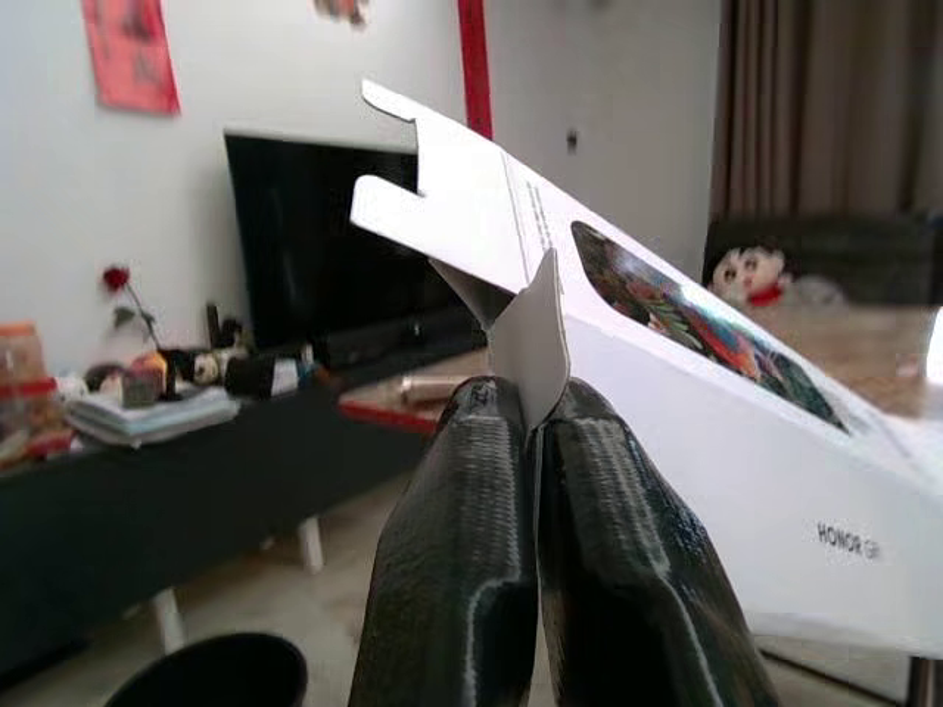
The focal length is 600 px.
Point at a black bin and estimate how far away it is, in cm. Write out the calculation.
Location: (208, 676)
Edges: (143, 669), (307, 669)
Size in the image = 307 − 143 = 164 px
Actual size ≈ 24.5 cm
Depth = focal length × actual size ÷ size in the image = 600 × 24.5 ÷ 164 = 89.6 cm
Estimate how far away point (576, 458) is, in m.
0.068
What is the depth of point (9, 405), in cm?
107.1
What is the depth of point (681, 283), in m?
0.192
